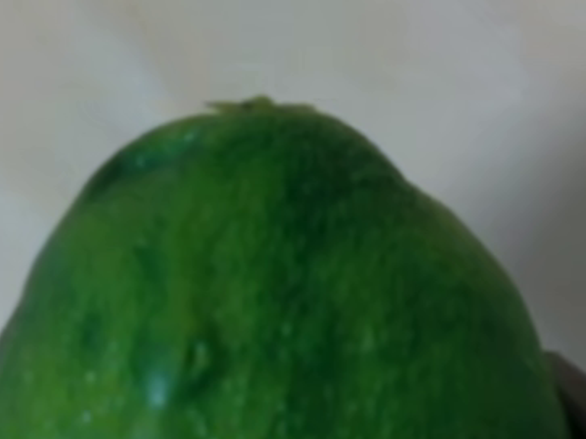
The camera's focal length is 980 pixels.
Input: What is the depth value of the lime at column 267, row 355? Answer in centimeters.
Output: 8.1 cm
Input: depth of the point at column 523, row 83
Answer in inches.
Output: 8.9 in
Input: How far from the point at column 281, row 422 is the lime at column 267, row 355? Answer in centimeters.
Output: 0.5 cm
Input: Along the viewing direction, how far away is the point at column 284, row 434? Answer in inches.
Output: 3.1 in
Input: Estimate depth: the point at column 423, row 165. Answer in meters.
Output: 0.232 m
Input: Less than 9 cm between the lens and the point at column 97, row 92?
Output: no
